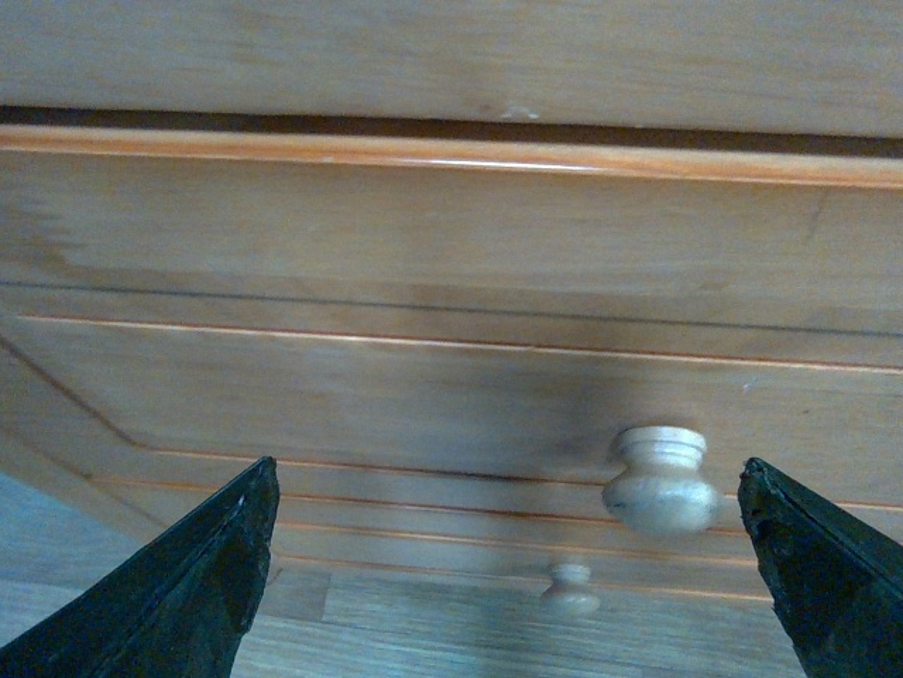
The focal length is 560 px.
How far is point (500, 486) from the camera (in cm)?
15.6
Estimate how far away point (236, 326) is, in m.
0.101
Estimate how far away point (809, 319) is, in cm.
8.5
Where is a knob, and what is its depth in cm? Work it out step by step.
Location: (662, 482)
Endpoints: (660, 425), (660, 533)
Size in pixels = 533 − 425 = 108 px
True size ≈ 2.2 cm
Distance = focal length × true size / size in pixels = 560 × 2.2 / 108 = 11.4 cm
